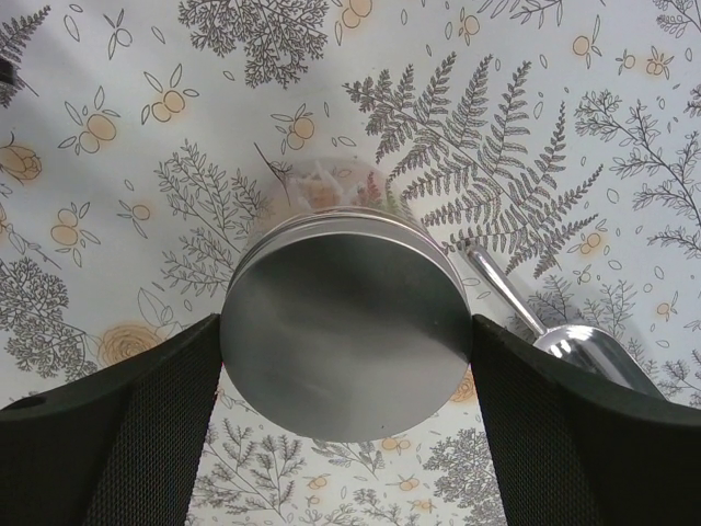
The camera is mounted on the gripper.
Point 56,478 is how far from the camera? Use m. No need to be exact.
0.05 m.
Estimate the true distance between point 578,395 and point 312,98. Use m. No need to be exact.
0.17 m.
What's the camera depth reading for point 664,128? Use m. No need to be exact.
0.23 m.
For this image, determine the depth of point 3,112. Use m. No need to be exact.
0.19 m.
